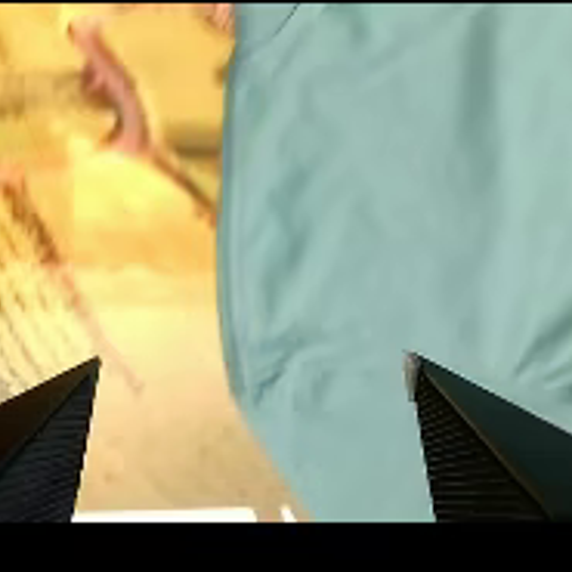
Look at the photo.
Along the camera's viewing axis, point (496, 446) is 9.0 centimetres out.
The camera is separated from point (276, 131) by 31.5 centimetres.
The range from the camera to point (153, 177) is 30.5 centimetres.
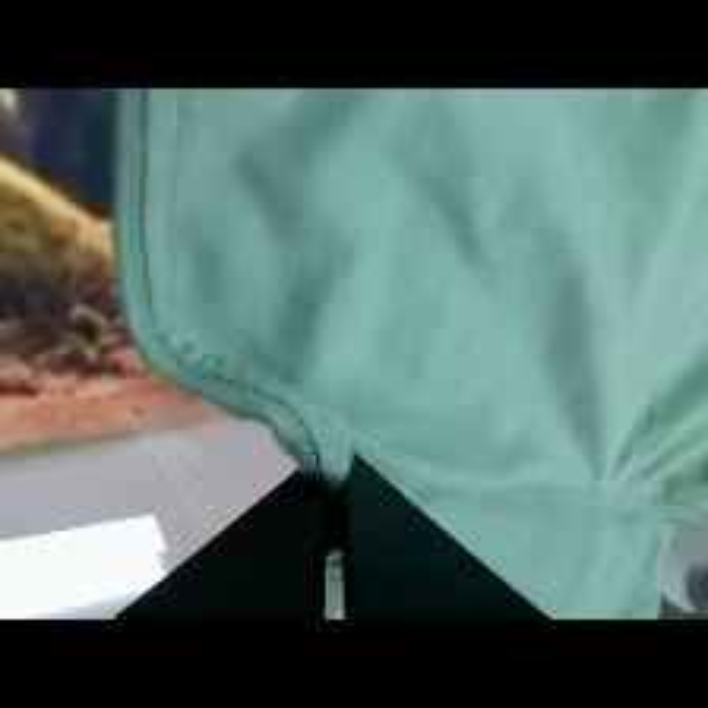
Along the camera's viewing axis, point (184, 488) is 17.2 centimetres out.
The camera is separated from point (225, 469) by 17.6 centimetres.
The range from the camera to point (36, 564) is 16.1 centimetres.
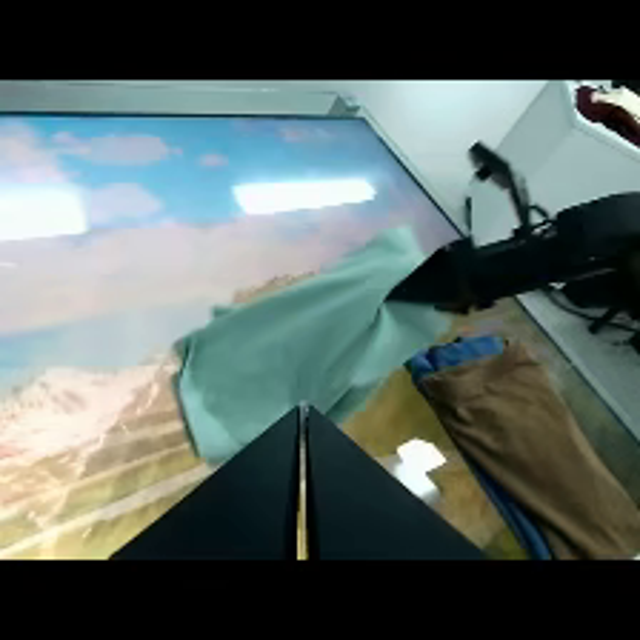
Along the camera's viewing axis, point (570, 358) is 111.8 centimetres out.
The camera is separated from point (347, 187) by 116.9 centimetres.
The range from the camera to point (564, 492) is 82.2 centimetres.
